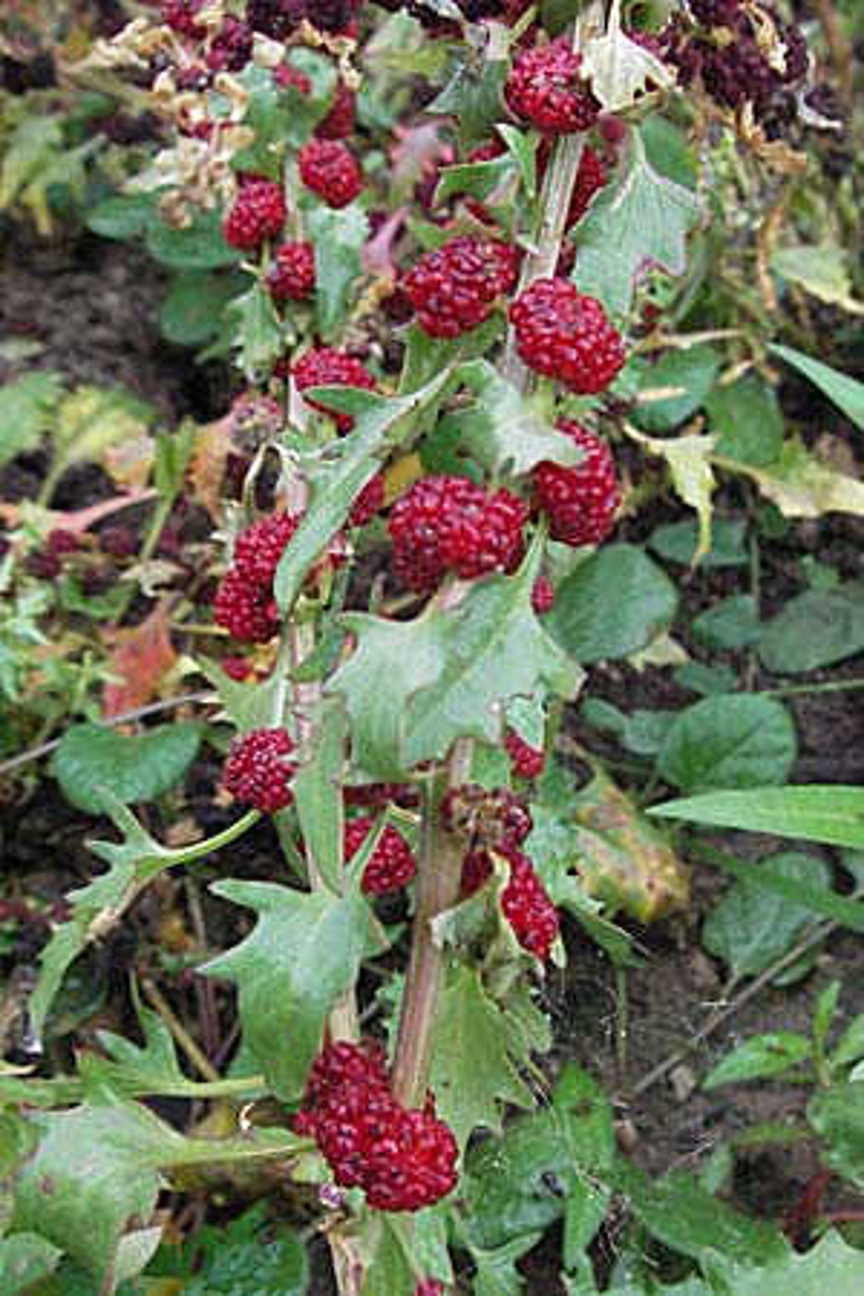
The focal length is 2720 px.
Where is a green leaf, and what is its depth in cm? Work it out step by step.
Location: (447, 672)
Opposite edges: (352, 727), (537, 623)
Span in pixels = √((537 - 352)² + (727 - 623)²) = 212 px
Actual span ≈ 2.1 cm
Distance from the camera = focal length × actual span / span in pixels = 2720 × 2.1 / 212 = 26.9 cm
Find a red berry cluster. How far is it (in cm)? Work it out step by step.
Location: (375, 1133)
Opposite edges: (315, 1064), (436, 1199)
Span in pixels = √((436 - 315)² + (1199 - 1064)²) = 181 px
Actual span ≈ 1.9 cm
Distance from the camera = focal length × actual span / span in pixels = 2720 × 1.9 / 181 = 28.6 cm
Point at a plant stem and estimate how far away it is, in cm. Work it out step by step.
Location: (424, 940)
Opposite edges: (407, 1104), (459, 738)
Span in pixels = √((459 - 407)² + (1104 - 738)²) = 370 px
Actual span ≈ 4.0 cm
Distance from the camera = focal length × actual span / span in pixels = 2720 × 4.0 / 370 = 29.4 cm
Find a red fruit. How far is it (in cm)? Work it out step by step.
Location: (453, 531)
Opposite edges: (393, 540), (525, 519)
Span in pixels = √((525 - 393)² + (540 - 519)²) = 134 px
Actual span ≈ 1.3 cm
Distance from the camera = focal length × actual span / span in pixels = 2720 × 1.3 / 134 = 26.4 cm
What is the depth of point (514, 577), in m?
0.274
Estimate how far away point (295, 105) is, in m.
0.376
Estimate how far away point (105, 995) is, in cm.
43.0
